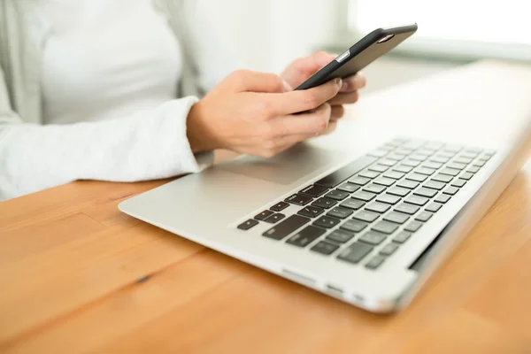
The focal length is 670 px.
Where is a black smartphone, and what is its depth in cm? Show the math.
Pixel: (360, 54)
Endpoints: (295, 88), (415, 23)
Span in the image = √((415 - 295)² + (88 - 23)²) = 136 px
Physical span ≈ 11.6 cm
Distance = focal length · physical span / span in the image = 670 · 11.6 / 136 = 57.1 cm
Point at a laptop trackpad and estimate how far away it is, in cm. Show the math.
Pixel: (285, 164)
Endpoints: (217, 167), (346, 157)
Span in the image = √((346 - 217)² + (167 - 157)²) = 129 px
Physical span ≈ 11.8 cm
Distance = focal length · physical span / span in the image = 670 · 11.8 / 129 = 61.3 cm
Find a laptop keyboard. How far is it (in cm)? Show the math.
Pixel: (373, 201)
Endpoints: (241, 229), (494, 151)
Span in the image = √((494 - 241)² + (229 - 151)²) = 265 px
Physical span ≈ 20.4 cm
Distance = focal length · physical span / span in the image = 670 · 20.4 / 265 = 51.6 cm
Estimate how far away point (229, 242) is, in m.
0.47
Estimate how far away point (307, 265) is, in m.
0.44
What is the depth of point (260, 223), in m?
0.48
